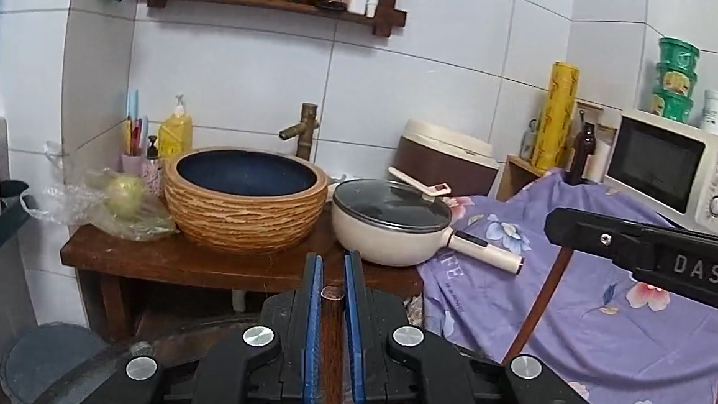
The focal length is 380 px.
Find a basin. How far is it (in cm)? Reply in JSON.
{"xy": [230, 198], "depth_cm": 71.0}
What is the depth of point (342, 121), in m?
1.16
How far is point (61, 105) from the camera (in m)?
0.62
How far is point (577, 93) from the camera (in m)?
1.18
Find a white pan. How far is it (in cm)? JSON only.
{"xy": [392, 224], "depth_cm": 77.7}
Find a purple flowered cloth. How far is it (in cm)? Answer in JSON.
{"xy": [638, 350], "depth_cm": 53.5}
